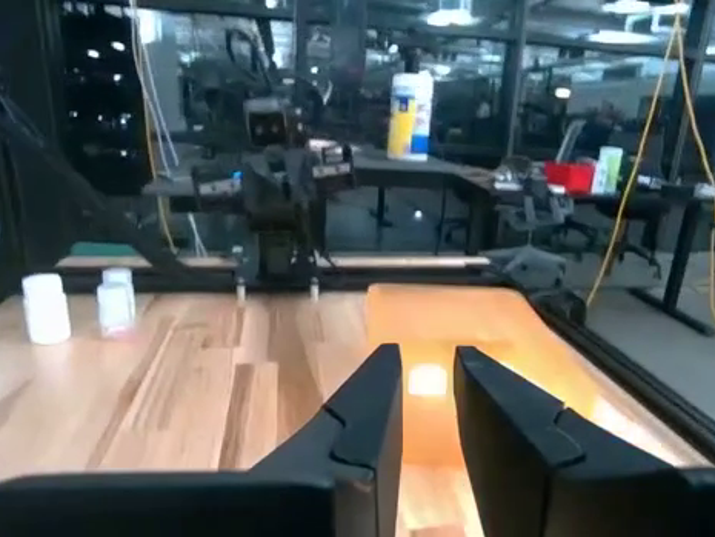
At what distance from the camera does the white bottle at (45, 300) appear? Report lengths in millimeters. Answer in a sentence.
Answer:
The white bottle at (45, 300) has a depth from the camera of 547 millimeters.
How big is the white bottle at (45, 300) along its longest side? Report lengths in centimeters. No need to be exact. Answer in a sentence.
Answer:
A ruler laid along the white bottle at (45, 300) would read about 8 centimeters.
